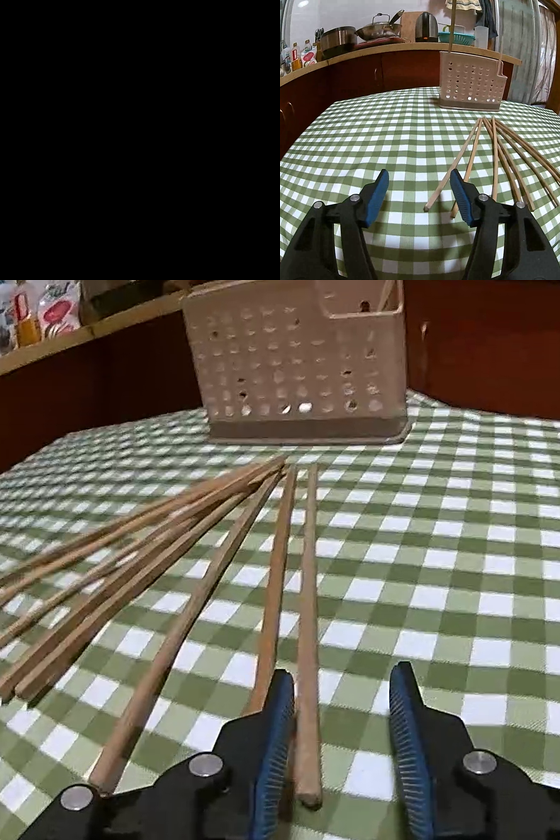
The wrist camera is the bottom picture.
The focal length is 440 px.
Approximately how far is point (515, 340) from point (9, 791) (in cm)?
71.9

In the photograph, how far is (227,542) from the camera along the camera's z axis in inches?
9.23

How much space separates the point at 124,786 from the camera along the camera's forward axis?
0.417 feet

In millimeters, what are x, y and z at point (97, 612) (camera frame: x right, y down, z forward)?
(-91, 25, 202)

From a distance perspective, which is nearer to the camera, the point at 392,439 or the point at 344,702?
the point at 344,702

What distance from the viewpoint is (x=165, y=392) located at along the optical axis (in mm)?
891

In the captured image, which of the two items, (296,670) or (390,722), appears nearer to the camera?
(390,722)

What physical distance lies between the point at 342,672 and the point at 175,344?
849 mm

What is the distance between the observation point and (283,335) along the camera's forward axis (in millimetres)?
308

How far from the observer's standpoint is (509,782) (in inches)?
2.44

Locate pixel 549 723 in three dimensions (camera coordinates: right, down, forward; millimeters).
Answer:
(84, 52, 112)

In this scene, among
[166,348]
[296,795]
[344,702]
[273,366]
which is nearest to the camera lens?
[296,795]

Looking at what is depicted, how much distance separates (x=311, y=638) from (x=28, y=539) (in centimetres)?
27.1

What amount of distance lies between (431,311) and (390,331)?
1.206 ft

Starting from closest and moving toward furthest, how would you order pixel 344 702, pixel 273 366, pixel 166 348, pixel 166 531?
pixel 344 702 < pixel 166 531 < pixel 273 366 < pixel 166 348

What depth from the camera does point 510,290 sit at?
0.469 metres

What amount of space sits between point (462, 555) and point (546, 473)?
0.407ft

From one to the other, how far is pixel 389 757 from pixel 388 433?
268 millimetres

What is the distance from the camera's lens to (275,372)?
332mm

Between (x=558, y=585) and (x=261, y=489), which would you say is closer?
(x=558, y=585)

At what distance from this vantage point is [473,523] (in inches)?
8.56

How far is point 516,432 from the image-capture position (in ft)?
1.047

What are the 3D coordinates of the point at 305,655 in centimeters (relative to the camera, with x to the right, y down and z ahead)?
(0.9, 3.6, 16.0)
